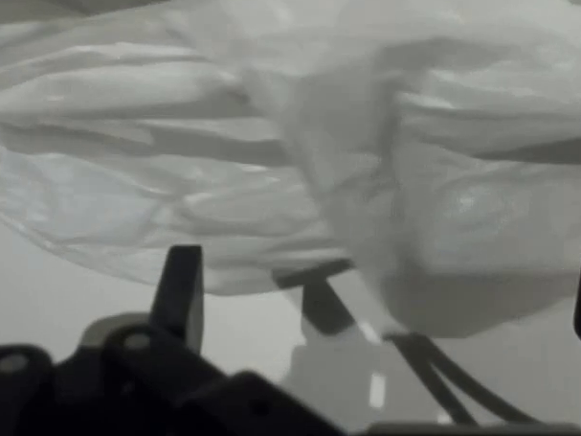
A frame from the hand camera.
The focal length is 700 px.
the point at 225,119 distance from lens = 0.192 m
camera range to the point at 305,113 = 0.165 m
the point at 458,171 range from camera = 0.186 m
